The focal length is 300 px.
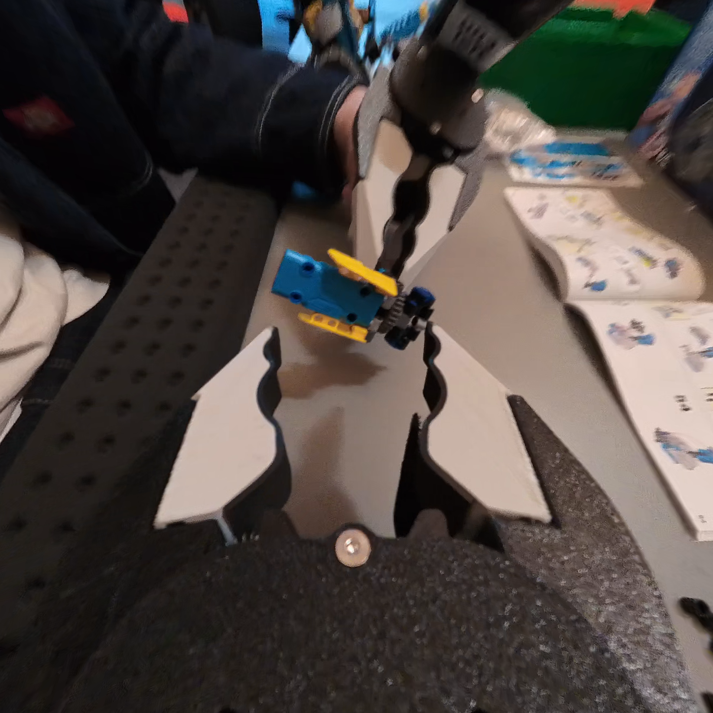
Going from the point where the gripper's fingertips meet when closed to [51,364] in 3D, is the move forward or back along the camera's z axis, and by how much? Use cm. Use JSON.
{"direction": "forward", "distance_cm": 9.8}

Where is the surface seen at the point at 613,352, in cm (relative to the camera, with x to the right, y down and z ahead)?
(19.8, -0.3, 23.1)

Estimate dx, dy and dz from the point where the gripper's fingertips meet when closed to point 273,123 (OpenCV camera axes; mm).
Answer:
(-78, -204, 130)

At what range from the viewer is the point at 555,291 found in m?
0.279

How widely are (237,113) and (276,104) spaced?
0.043 metres

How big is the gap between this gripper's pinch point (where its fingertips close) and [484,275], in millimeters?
193

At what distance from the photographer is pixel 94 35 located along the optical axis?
10.60 inches

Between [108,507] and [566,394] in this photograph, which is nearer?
[108,507]

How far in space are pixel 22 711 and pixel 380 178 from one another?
0.215 meters

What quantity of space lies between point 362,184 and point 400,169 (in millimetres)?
28

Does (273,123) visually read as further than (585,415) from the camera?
Yes

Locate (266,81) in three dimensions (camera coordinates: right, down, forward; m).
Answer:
(-0.084, -0.257, 0.280)

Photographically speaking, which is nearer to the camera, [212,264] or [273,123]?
[212,264]

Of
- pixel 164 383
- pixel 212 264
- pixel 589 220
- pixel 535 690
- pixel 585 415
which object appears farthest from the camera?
pixel 589 220

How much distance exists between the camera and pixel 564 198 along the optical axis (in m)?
0.357

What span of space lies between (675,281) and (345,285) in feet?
1.037

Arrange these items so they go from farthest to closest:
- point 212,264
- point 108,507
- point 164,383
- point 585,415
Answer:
point 212,264, point 585,415, point 164,383, point 108,507

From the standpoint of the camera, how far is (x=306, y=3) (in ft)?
1.172

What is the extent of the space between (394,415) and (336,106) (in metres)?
0.264

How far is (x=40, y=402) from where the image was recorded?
23.3cm

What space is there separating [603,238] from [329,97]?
0.294 m

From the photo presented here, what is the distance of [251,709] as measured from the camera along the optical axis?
36mm

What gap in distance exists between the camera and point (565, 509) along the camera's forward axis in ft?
0.200

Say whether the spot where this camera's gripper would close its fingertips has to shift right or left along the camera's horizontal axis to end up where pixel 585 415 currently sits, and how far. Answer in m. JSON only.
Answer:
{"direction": "right", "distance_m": 0.164}

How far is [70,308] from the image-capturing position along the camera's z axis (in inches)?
11.39

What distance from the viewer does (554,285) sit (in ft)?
0.931

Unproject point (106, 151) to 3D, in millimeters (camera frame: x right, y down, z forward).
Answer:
(-242, -199, 290)
